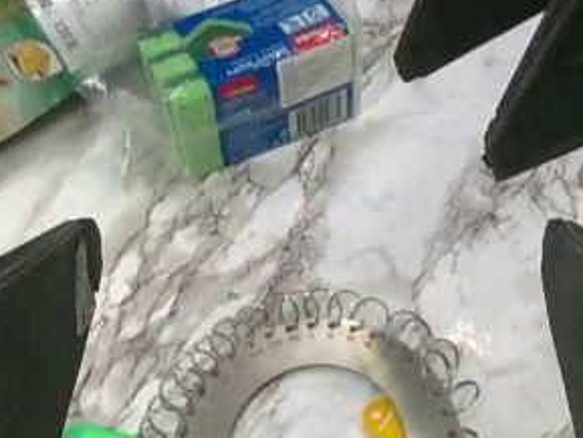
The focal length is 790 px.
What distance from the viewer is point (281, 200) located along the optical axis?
48.2cm

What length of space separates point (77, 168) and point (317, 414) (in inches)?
8.55

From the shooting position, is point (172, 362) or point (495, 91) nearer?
point (172, 362)

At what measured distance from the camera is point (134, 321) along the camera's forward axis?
443mm

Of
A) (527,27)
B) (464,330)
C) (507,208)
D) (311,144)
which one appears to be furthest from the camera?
(527,27)

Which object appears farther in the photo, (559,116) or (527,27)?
(527,27)

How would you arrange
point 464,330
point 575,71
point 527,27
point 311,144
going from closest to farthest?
point 575,71
point 464,330
point 311,144
point 527,27

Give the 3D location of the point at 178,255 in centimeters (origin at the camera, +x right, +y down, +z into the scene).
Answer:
(-6.4, 2.0, 46.5)

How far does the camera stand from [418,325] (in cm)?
43.2

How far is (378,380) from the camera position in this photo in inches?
16.19

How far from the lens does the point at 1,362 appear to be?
11.4 cm

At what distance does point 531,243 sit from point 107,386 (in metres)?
0.247

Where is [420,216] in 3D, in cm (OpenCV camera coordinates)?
(7.7, -0.2, 47.0)

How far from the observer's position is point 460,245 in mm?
458

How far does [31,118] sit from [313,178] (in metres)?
0.174

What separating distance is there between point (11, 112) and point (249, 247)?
6.24 inches

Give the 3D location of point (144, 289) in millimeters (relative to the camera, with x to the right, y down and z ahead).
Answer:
(-81, 38, 454)

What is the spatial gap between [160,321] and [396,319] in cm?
12.8

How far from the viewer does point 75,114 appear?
528 millimetres

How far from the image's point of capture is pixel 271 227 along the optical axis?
47.2 centimetres

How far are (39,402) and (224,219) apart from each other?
35.1 centimetres

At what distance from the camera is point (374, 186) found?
484 mm

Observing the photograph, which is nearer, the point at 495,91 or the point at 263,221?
the point at 263,221
